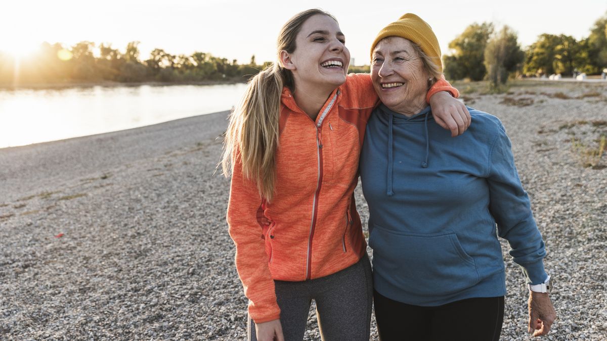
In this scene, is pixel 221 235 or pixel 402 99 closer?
pixel 402 99

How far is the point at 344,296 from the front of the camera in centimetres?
221

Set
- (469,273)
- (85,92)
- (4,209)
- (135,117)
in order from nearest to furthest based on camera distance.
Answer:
(469,273) → (4,209) → (135,117) → (85,92)

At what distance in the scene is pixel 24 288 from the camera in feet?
19.6

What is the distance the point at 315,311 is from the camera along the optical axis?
478 cm

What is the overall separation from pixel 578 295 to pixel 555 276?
50cm

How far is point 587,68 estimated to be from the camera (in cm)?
5669

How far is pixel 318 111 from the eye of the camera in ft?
7.18

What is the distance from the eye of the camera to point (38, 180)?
51.1 feet

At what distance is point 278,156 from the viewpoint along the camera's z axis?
2066 mm

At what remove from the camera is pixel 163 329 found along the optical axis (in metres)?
4.59

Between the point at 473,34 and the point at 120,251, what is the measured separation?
58.1 m

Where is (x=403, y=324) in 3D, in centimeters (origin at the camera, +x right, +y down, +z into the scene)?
(54, 82, 212)

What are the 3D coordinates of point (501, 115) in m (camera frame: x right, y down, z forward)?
(9.69, -2.67, 19.38)

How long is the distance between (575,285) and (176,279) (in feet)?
17.0

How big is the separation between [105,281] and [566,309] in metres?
6.02

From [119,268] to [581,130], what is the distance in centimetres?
1399

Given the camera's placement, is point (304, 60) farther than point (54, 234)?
No

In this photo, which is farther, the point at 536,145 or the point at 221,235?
the point at 536,145

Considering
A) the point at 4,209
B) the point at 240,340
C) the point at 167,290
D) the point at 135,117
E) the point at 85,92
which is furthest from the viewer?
the point at 85,92

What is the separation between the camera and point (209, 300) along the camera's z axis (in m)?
5.14

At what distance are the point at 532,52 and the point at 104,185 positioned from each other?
3342 inches

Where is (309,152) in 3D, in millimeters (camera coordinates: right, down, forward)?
(33, -93, 2090)
